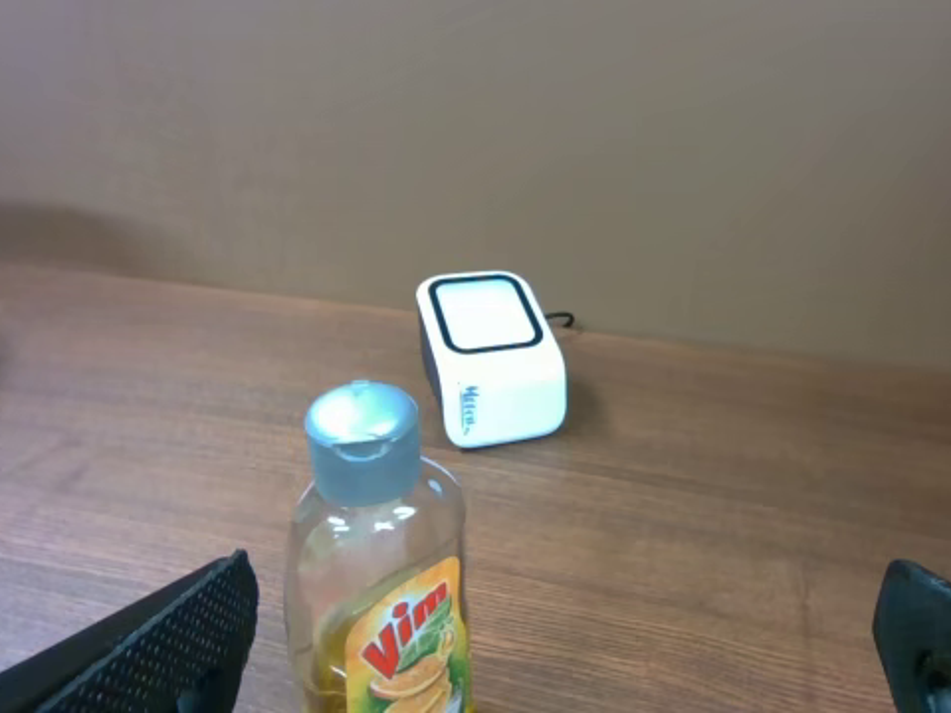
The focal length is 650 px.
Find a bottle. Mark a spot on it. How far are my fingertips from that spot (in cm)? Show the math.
Where the fingertips would meet: pixel (564, 591), depth ≈ 9.5 cm
Bottle: pixel (377, 603), depth ≈ 19.0 cm
Ahead = object depth - fingertip depth = 19.0 - 9.5 = 9.5 cm
Right of the fingertips ≈ -5.6 cm
Down from the fingertips ≈ 3.9 cm
Distance = √(ahead² + right² + down²) = √(9.5² + (-5.6)² + 3.9²) = 11.7 cm
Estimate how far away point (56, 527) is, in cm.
36.1
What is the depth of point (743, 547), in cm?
37.6
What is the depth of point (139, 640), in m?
0.070
